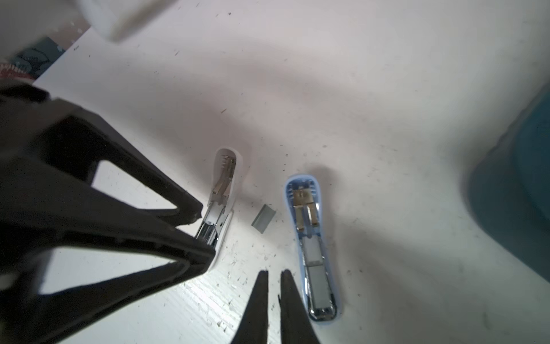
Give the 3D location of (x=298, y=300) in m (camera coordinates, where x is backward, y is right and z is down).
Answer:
(-0.073, 0.009, 0.047)

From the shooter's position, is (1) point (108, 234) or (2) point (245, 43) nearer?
(1) point (108, 234)

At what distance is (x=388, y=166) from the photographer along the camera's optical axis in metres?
0.18

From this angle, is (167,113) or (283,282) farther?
(167,113)

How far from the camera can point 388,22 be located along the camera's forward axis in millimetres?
249

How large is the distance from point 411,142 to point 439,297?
0.12 metres

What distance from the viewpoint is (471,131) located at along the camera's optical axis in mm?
179

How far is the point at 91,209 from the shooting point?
6.0 centimetres

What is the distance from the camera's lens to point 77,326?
7.0cm

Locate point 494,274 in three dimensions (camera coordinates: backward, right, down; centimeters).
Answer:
(-14.0, 16.0, 7.1)

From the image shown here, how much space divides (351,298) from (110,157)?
0.608 feet

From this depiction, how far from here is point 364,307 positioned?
0.15m

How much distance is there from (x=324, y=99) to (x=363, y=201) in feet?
0.39

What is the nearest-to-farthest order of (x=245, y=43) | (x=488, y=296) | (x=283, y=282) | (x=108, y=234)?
(x=108, y=234) → (x=283, y=282) → (x=488, y=296) → (x=245, y=43)

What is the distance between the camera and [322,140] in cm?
20.7

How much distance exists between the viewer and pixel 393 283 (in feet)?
0.49

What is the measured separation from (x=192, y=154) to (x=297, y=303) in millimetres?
208

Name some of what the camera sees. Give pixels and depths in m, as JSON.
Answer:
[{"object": "white stapler", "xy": [221, 193], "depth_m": 0.197}, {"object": "blue stapler", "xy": [312, 247], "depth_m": 0.157}]
